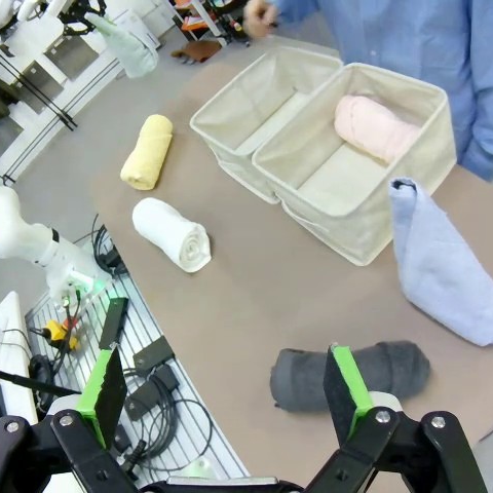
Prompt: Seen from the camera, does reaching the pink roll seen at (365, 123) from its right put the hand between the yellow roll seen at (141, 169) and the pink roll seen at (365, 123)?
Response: no

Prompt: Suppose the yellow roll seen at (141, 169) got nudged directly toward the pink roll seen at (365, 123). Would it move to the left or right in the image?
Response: right

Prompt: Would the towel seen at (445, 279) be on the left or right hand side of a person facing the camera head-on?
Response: left

